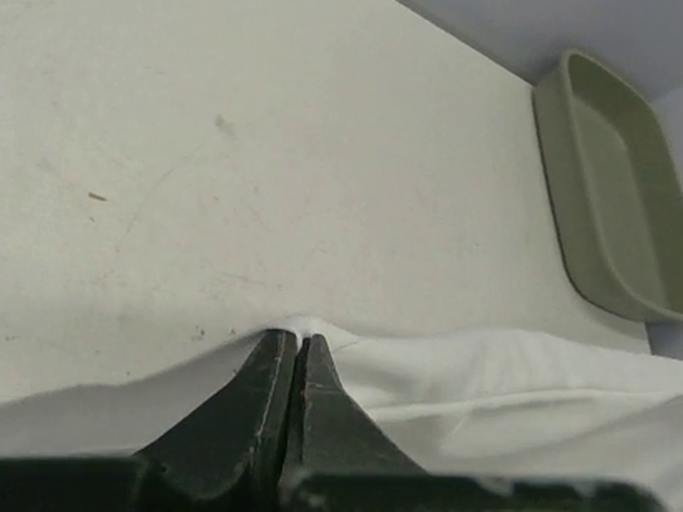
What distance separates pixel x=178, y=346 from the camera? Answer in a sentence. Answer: Relative to the camera, pixel x=178, y=346 sits at a depth of 422 mm.
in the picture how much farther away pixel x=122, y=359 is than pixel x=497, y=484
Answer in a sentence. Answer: Relative to pixel x=497, y=484, pixel x=122, y=359 is further back by 362 mm.
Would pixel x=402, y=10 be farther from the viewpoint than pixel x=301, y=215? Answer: yep
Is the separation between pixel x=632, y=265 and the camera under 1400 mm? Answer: yep
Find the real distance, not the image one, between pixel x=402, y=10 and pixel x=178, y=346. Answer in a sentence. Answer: Pixel x=178, y=346 lies at a distance from pixel x=402, y=10 of about 493 mm.
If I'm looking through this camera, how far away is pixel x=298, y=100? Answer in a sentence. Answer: From the lens, pixel x=298, y=100 is about 577 mm away.
